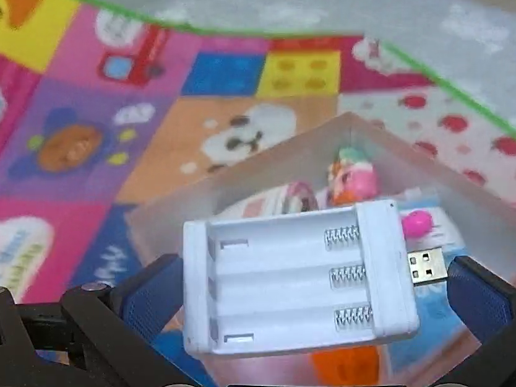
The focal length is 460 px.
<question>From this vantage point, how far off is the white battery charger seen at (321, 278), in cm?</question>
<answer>12.3 centimetres</answer>
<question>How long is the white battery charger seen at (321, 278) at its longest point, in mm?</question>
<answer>62 millimetres</answer>
